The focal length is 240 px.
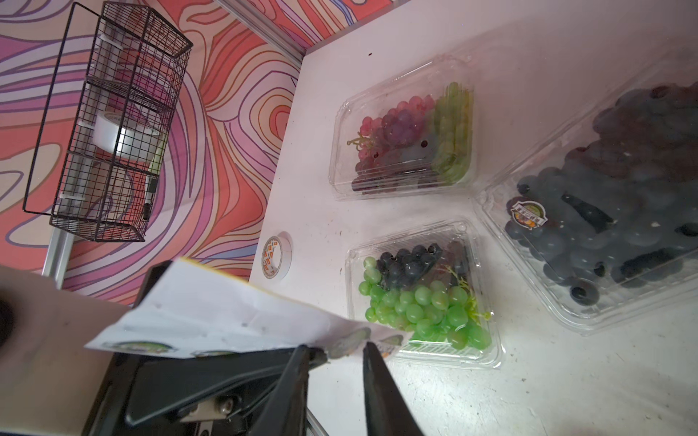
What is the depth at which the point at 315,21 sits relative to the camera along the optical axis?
1.964 feet

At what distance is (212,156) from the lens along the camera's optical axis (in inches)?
24.99

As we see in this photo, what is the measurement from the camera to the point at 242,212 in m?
0.71

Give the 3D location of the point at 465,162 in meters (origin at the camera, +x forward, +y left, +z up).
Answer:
(0.278, -0.147, 0.058)

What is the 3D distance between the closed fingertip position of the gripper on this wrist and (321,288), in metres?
0.38

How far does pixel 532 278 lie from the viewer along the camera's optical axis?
25.0cm

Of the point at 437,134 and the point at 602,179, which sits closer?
the point at 602,179

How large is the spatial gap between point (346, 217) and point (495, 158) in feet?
0.81

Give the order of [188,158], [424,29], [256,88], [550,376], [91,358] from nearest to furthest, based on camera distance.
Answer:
[91,358], [550,376], [424,29], [188,158], [256,88]

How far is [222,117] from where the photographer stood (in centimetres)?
63.3

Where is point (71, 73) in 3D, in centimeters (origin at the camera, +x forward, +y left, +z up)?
(44.3, 48.3, 24.5)

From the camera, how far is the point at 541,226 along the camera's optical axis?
0.649 ft

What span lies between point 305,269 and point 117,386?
0.40 meters

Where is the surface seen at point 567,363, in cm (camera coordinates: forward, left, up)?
(22.1, -20.8, -12.3)

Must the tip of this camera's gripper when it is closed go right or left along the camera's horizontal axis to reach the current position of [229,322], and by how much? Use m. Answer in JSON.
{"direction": "left", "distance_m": 0.035}

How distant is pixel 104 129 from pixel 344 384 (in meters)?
0.55

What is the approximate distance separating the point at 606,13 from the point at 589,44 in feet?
0.10

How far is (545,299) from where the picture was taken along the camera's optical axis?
239mm

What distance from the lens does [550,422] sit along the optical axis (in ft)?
0.73

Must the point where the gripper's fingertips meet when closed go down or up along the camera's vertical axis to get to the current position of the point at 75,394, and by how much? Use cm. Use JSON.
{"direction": "down", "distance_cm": 1.9}

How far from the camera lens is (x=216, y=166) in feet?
2.12

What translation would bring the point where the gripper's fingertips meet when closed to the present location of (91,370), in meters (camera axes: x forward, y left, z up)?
(0.013, 0.109, -0.013)

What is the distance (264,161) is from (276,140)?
0.244ft

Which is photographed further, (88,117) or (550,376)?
(88,117)

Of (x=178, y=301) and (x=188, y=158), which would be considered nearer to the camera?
(x=178, y=301)

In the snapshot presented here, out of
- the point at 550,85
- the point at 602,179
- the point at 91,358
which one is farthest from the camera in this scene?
the point at 550,85

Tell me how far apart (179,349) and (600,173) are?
28.7 cm
